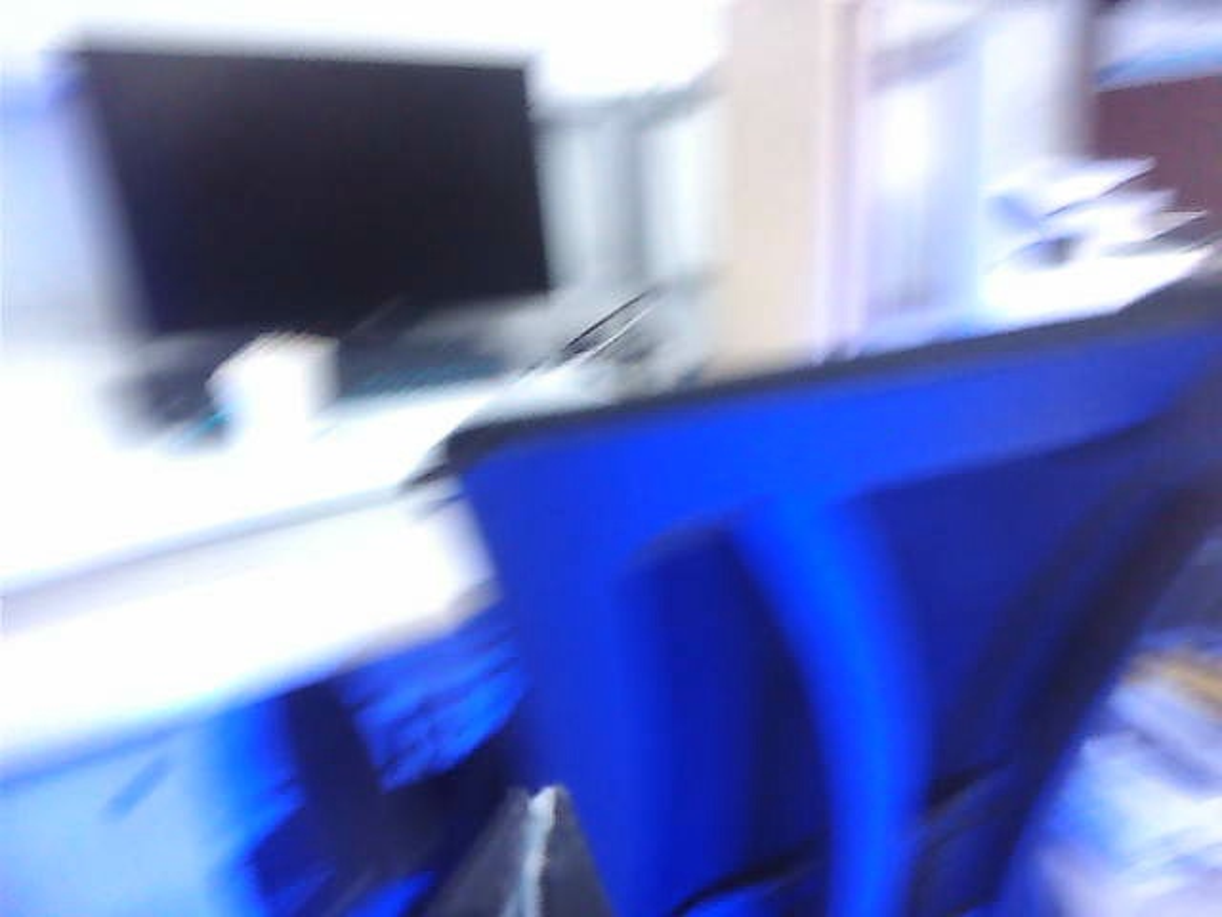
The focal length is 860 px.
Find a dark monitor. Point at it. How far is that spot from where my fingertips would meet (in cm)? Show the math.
Where the fingertips would meet: at (542, 808), depth ≈ 9.5 cm
Dark monitor: at (306, 182), depth ≈ 99.9 cm
Forward = object depth - fingertip depth = 99.9 - 9.5 = 90.4 cm
Right of the fingertips ≈ -35.9 cm
Down from the fingertips ≈ -35.8 cm
Straight-line distance = √(forward² + right² + down²) = √(90.4² + (-35.9)² + (-35.8)²) = 103.6 cm
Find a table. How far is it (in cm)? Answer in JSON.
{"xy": [191, 614], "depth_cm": 65.2}
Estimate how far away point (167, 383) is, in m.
1.035
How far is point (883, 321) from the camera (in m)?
1.020
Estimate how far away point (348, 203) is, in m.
1.032
